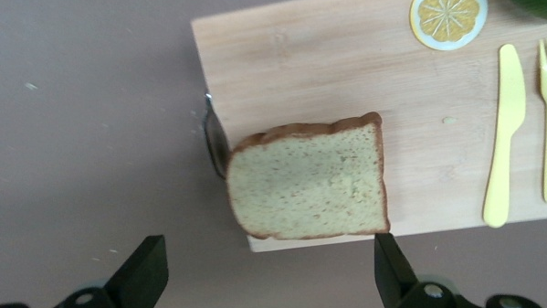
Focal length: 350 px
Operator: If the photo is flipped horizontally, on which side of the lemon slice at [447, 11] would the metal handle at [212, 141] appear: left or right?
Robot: right
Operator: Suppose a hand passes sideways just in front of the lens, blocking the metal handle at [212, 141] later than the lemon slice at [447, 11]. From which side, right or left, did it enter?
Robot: right
